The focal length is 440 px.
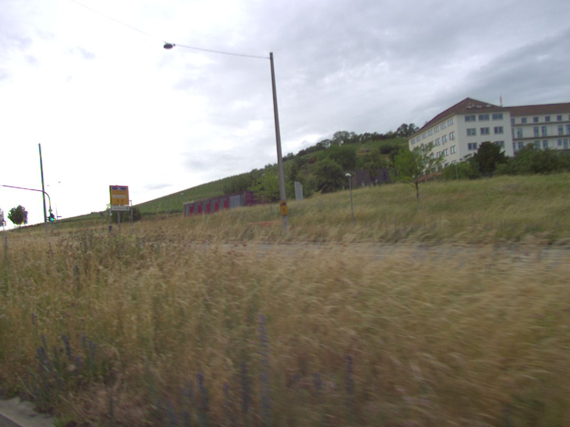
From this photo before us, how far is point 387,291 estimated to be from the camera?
14.4 ft

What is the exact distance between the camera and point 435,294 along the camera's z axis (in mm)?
3790

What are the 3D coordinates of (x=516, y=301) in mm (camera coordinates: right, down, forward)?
(1638, 618, 3355)

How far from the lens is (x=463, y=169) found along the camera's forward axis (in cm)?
6884

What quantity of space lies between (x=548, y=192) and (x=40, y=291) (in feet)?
118

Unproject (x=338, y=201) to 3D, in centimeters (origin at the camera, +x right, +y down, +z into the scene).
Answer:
(508, -113, 4426)

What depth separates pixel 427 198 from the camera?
39.8 metres

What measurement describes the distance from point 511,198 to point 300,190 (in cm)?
2858

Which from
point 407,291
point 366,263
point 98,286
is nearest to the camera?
point 407,291

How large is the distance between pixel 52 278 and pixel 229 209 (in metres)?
44.4

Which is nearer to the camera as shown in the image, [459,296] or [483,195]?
[459,296]

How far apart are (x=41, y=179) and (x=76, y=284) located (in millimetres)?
54102

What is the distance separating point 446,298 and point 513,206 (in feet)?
101

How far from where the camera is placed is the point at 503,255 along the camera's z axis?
480 centimetres

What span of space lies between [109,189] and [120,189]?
1.16 m

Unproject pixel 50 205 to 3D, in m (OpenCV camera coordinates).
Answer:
(-27.48, -0.90, 49.10)

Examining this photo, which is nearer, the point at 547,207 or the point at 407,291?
the point at 407,291

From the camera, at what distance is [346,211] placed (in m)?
36.5

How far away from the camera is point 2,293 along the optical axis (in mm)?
6687

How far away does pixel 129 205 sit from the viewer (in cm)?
4061

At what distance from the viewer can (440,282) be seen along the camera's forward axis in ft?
14.1

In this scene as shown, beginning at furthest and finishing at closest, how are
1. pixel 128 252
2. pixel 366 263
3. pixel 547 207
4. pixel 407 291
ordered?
pixel 547 207
pixel 128 252
pixel 366 263
pixel 407 291

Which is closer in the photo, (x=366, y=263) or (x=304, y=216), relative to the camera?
(x=366, y=263)
